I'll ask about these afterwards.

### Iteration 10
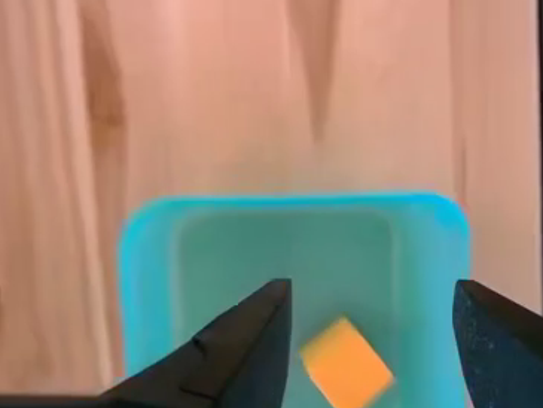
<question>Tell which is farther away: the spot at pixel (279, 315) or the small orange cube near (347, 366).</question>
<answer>the small orange cube near (347, 366)</answer>
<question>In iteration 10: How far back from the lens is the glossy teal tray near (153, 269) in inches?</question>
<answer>around 9.3 inches</answer>

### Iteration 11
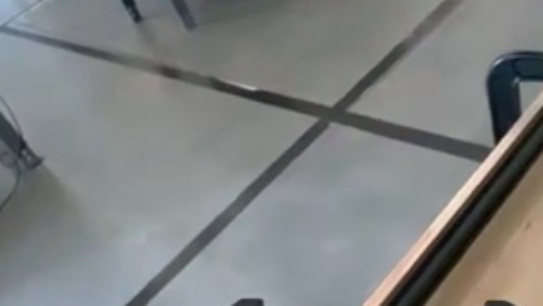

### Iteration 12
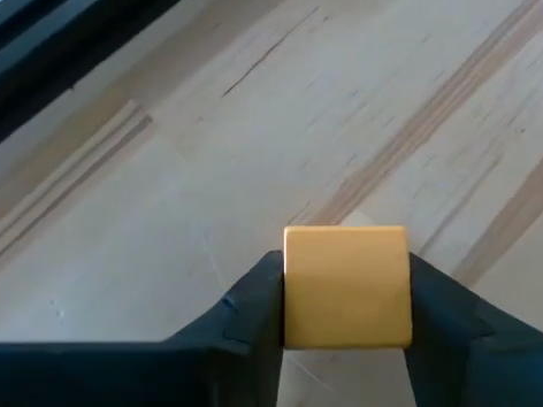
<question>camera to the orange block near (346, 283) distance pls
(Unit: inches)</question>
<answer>around 3.4 inches</answer>
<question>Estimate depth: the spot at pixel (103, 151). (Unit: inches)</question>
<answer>around 4.9 inches</answer>
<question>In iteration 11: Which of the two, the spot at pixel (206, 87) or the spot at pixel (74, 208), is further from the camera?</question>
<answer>the spot at pixel (206, 87)</answer>
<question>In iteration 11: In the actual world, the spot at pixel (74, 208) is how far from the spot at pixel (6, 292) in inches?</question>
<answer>around 17.3 inches</answer>
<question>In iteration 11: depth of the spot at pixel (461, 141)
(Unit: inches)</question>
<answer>around 74.6 inches</answer>
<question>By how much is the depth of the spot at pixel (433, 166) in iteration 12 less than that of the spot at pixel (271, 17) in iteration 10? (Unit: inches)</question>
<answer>4.7 inches</answer>
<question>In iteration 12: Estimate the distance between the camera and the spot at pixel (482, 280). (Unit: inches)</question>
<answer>around 4.3 inches</answer>
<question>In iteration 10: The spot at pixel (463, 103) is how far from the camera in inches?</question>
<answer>around 9.6 inches</answer>
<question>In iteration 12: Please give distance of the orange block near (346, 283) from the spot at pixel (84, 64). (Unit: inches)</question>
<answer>around 4.4 inches</answer>
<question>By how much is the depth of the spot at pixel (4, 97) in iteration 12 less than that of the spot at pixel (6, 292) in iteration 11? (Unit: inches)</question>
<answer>83.0 inches</answer>
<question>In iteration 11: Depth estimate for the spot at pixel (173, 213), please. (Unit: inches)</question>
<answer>around 87.4 inches</answer>
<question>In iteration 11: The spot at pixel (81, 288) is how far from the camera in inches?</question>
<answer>around 82.1 inches</answer>
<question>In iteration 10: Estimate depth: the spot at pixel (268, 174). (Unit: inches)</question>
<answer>around 9.4 inches</answer>
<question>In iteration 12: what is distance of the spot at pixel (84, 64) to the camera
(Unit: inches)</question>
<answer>around 5.1 inches</answer>
